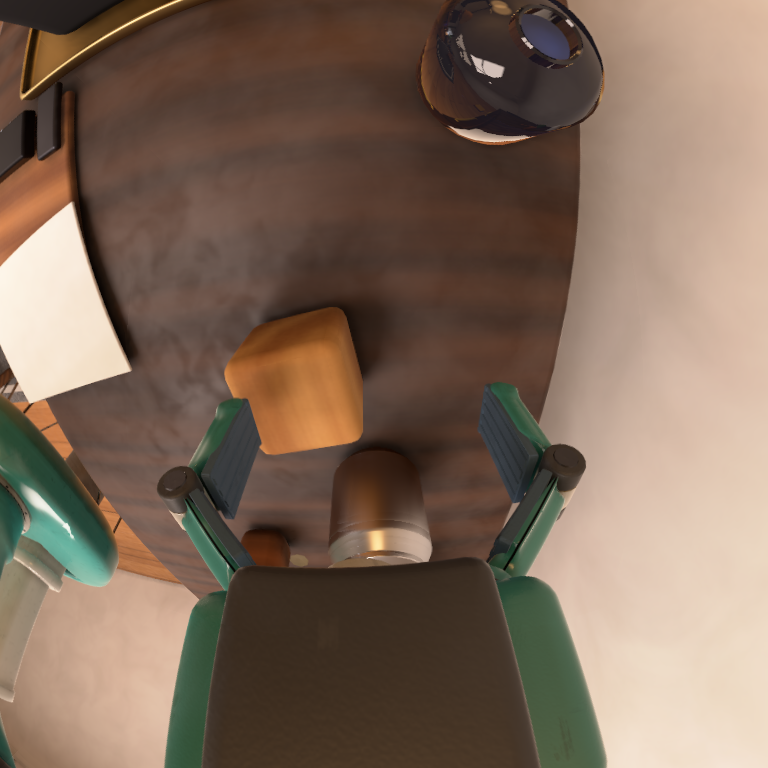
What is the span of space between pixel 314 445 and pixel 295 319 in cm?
6.9

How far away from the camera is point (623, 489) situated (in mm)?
639

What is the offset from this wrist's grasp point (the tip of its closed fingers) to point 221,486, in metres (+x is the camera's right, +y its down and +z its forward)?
(-0.047, 0.021, -0.040)

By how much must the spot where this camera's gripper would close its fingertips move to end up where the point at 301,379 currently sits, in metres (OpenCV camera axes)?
(-0.030, -0.015, 0.009)

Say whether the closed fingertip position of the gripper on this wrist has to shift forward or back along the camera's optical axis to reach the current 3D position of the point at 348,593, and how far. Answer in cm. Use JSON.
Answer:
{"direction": "back", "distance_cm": 10.6}

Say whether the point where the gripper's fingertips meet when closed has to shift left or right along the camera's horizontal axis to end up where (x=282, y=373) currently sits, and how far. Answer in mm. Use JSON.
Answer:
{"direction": "left", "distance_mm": 38}

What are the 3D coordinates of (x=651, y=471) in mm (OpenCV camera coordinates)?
(594, 194, 545)

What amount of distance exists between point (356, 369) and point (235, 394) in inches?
2.75

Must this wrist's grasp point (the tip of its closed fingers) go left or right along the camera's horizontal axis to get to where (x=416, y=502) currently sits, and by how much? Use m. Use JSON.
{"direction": "right", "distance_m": 0.028}

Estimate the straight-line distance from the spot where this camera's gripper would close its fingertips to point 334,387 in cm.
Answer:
2.3

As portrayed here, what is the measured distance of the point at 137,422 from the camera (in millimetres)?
226

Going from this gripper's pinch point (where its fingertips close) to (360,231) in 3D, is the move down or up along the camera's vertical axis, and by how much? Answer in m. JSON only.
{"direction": "up", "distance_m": 0.096}

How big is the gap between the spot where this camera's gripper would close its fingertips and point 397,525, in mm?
85

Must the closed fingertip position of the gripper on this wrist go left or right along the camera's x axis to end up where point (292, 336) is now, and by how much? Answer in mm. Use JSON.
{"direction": "left", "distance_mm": 37}

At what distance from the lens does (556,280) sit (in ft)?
0.608

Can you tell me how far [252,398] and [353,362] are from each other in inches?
2.31

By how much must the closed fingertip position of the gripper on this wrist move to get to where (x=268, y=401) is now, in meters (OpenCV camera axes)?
(-0.048, -0.004, 0.014)

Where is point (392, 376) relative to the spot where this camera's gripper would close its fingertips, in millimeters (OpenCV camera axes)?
(12, -17, 81)

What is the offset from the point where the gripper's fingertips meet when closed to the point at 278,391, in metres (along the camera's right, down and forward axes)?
(-0.042, -0.009, 0.012)

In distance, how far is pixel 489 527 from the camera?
322 millimetres
